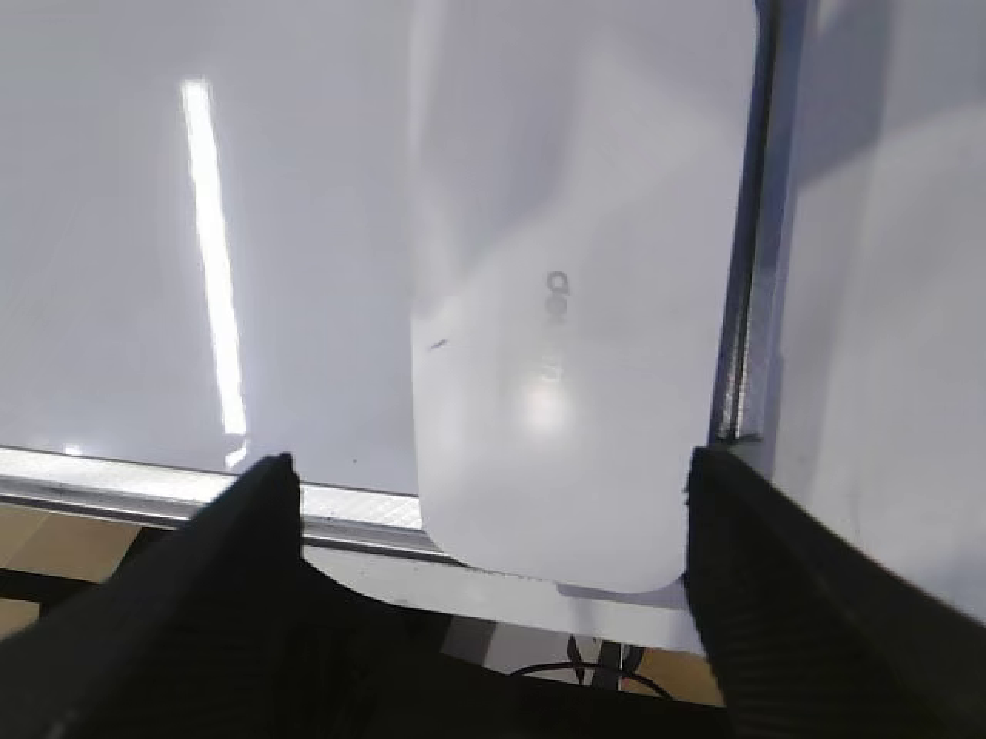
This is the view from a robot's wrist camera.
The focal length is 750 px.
Aiming the tool tip at the eraser at <586, 277> without moving forward requires 1.9 cm to the right and 2.6 cm up.
Projected onto the approach axis, the distance from the fingertips to the eraser at <586, 277> comes to 3.1 cm.
